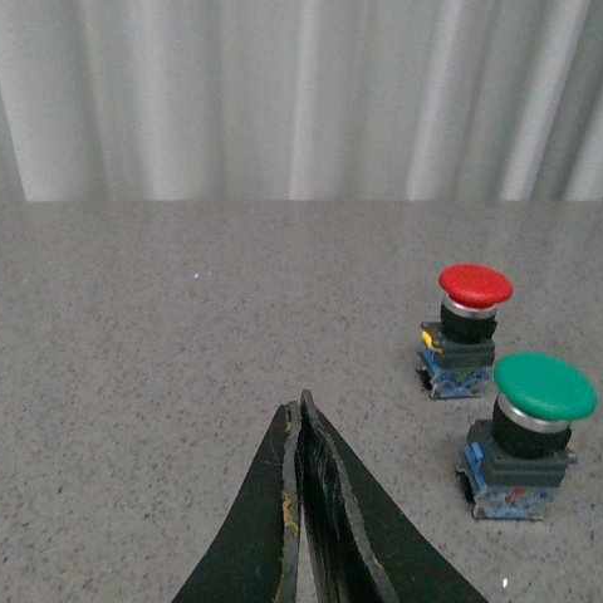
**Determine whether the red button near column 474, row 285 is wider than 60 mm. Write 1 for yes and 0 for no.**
0

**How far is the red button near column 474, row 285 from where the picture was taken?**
It's 10.7 in away.

